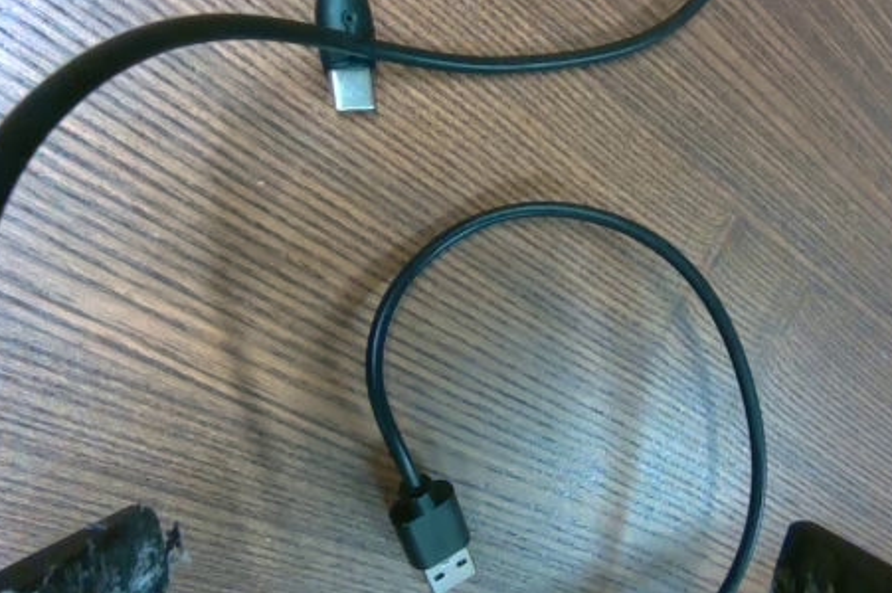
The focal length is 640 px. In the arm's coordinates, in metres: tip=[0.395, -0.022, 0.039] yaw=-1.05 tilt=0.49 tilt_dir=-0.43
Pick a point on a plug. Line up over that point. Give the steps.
Plug: at (428, 518)
Spot straight below the gripper: (386, 439)
Error right in the image ≈ 0.008 m
Error up in the image ≈ -0.018 m
Image right, in the arm's axes = (cos(yaw), sin(yaw)) = (cos(-1.05), sin(-1.05)) = (0.498, -0.867)
Image up, in the arm's axes = (-sin(yaw), cos(yaw)) = (0.867, 0.498)
Move = error right × image right + error up × image up = 0.008 × (0.498, -0.867) + (-0.018) × (0.867, 0.498) = (-0.012, -0.016) m
Goal = tip + move = (0.395, -0.022) + (-0.012, -0.016) = (0.383, -0.038) m
Distance to move = √((-0.012)² + (-0.016)²) = 0.02000 m
Lined up already (within 0.02 m)? 0.02000 ≥ 0.02, so no
